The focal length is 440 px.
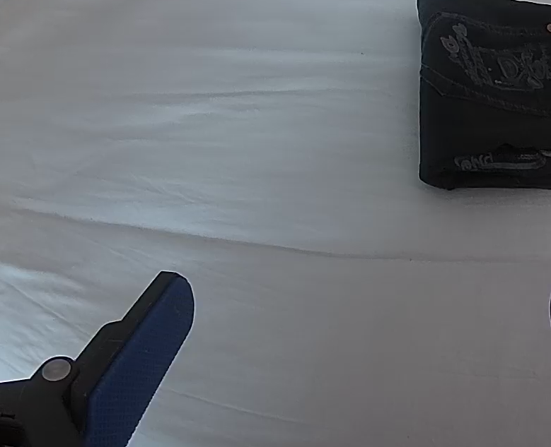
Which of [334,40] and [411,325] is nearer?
[411,325]

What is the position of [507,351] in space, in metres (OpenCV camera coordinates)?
(0.111, 0.068, 0.193)

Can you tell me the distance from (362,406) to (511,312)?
0.300ft

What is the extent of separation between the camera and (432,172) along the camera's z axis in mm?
240

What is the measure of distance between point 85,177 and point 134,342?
0.272 metres

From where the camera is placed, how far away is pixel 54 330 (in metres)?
0.242

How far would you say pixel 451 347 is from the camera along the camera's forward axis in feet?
0.662

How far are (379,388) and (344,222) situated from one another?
102mm

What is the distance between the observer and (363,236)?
0.252 m

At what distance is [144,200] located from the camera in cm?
29.7

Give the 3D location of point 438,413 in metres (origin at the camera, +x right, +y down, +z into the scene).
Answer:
(0.070, 0.091, 0.184)

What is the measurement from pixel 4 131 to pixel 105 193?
18.5 centimetres

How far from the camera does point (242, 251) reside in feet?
0.852

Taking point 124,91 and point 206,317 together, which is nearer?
point 206,317

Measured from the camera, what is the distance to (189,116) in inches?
13.71

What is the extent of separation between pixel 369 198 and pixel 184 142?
148 mm

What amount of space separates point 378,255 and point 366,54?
212 millimetres

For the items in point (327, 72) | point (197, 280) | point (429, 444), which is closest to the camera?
point (429, 444)

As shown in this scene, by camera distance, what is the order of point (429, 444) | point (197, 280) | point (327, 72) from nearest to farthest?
point (429, 444)
point (197, 280)
point (327, 72)

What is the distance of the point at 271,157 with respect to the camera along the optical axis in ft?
1.001

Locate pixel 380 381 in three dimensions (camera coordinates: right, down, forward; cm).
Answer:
(4.7, 7.7, 20.0)

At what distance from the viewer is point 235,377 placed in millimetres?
214
